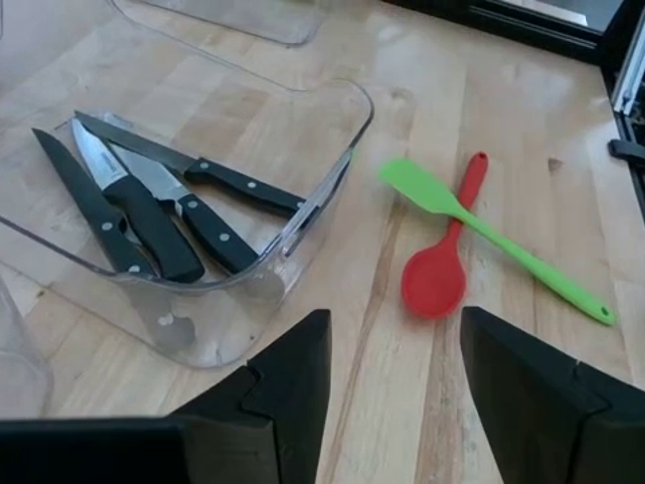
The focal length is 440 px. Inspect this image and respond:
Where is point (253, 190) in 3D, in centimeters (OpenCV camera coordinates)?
(-4.8, -3.6, 31.1)

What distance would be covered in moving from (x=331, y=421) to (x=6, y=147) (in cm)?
29.7

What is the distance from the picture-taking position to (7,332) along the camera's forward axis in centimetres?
23.9

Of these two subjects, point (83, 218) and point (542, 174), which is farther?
point (542, 174)

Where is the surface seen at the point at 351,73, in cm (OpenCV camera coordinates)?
(3.1, -17.6, 45.4)

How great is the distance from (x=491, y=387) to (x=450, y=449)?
163 millimetres

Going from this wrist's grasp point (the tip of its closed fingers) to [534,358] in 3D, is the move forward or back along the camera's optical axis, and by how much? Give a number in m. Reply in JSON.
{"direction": "back", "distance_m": 0.035}

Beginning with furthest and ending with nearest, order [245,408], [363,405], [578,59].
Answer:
[578,59]
[363,405]
[245,408]

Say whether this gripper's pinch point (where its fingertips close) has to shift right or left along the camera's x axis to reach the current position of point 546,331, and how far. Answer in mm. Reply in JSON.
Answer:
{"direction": "right", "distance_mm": 131}

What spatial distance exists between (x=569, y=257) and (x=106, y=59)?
0.433 m

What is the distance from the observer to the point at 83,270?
0.268 meters

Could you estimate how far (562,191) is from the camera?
37.8 cm

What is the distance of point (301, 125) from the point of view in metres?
0.387

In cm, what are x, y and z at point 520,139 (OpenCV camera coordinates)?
(19.8, -10.2, 42.0)

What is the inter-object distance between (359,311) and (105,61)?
328 millimetres

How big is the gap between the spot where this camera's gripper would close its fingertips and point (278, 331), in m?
0.159

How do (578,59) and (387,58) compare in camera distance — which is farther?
(578,59)

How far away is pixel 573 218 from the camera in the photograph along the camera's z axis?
0.357 metres

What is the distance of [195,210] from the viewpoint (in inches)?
11.27

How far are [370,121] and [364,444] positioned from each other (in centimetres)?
28.0

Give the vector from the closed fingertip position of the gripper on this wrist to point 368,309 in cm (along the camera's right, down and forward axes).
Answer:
(1.2, 2.3, 16.5)

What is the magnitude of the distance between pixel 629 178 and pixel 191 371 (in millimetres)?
430

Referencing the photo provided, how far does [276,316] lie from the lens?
0.865ft

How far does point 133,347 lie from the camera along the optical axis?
24.2 centimetres

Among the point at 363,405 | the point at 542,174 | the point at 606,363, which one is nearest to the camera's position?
the point at 363,405

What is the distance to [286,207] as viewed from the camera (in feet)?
1.007

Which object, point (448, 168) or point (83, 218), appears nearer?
point (83, 218)
